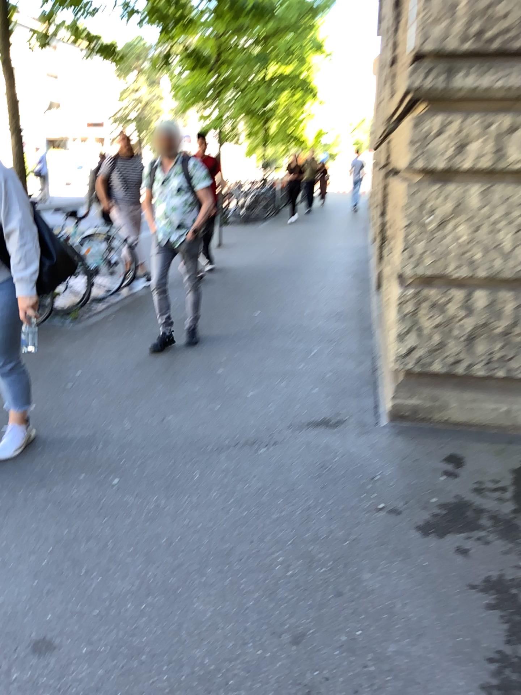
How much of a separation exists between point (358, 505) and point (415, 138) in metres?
1.69

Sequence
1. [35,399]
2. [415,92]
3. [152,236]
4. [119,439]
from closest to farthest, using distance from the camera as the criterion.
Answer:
[415,92] < [119,439] < [35,399] < [152,236]

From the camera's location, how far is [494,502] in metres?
2.40

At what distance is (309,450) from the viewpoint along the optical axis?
2.81m

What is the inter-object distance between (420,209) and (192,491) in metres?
1.71

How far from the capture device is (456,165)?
273 cm

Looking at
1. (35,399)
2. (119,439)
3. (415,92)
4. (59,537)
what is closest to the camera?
(59,537)

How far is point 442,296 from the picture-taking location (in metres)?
2.92

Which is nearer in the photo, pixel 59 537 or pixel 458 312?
pixel 59 537

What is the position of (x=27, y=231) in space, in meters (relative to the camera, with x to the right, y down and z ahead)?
(-0.96, -0.47, 2.36)

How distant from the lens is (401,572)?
1998mm

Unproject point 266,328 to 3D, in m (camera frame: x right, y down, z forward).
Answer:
(0.04, -0.14, 4.84)

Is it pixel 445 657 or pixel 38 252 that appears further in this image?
pixel 38 252

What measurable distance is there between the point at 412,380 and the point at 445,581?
1333 millimetres

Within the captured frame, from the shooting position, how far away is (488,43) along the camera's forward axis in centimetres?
254

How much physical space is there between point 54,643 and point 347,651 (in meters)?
0.86

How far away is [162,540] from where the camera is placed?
7.09 ft

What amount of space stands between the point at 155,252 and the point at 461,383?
7.83ft

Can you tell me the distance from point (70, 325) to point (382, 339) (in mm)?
2963

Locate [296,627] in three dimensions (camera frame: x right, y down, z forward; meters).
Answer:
(0.10, 0.86, 1.77)

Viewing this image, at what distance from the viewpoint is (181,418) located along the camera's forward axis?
3.15 m

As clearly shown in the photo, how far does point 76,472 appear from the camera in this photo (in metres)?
2.61

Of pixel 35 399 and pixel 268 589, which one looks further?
pixel 35 399
